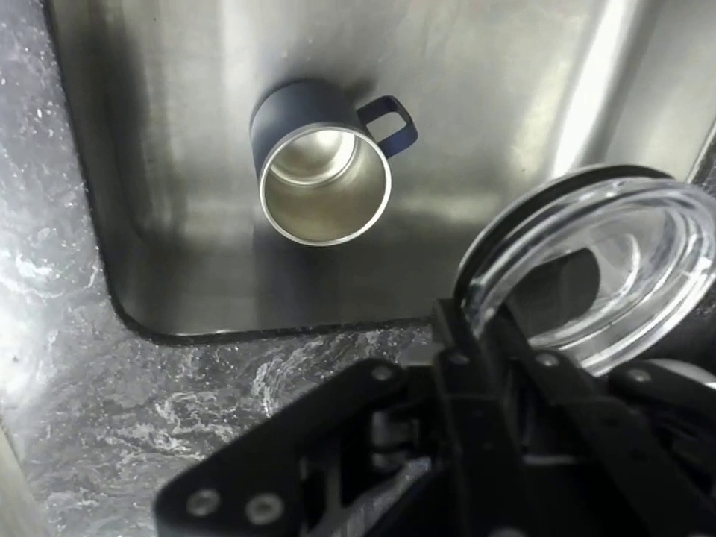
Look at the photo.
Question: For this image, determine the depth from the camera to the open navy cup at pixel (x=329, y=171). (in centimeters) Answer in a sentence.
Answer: Measured from the camera, the open navy cup at pixel (x=329, y=171) is 43.8 centimeters away.

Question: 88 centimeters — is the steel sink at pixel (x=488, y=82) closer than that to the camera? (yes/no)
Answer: Yes.

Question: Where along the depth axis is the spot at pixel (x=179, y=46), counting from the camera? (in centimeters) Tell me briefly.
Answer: The depth of the spot at pixel (x=179, y=46) is 38.8 centimeters.

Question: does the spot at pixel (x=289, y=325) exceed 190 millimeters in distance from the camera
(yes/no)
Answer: Yes.

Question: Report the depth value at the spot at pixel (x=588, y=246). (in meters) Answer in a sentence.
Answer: The spot at pixel (x=588, y=246) is at a depth of 0.180 meters.

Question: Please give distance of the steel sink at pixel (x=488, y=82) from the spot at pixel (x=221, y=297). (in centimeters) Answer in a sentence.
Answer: The Euclidean distance from the steel sink at pixel (x=488, y=82) to the spot at pixel (x=221, y=297) measures 27.9 centimeters.

